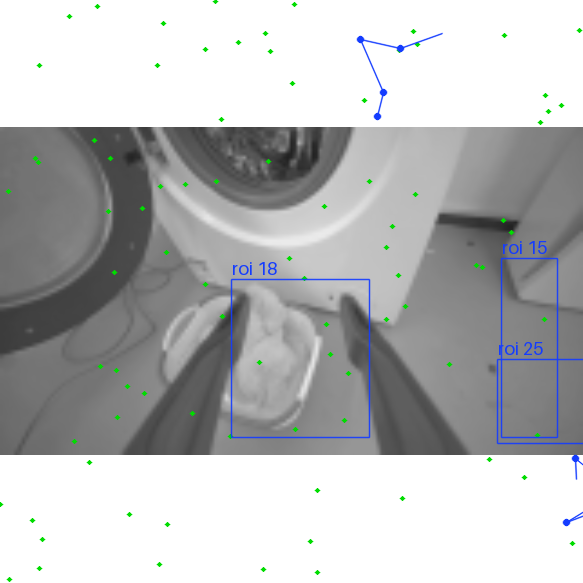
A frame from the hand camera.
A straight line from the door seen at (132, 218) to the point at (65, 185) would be 107 millimeters long.
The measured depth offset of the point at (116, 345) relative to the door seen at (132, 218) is 241 millimeters.
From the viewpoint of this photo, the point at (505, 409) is 423 millimeters away.
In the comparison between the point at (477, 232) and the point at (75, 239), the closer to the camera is the point at (75, 239).
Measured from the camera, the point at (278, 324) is 481 millimeters away.
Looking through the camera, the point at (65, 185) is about 344 millimeters away.
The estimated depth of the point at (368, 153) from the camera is 309 millimeters.
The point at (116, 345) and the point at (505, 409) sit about 995 millimeters from each other.
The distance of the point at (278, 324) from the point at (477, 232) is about 789 millimeters.
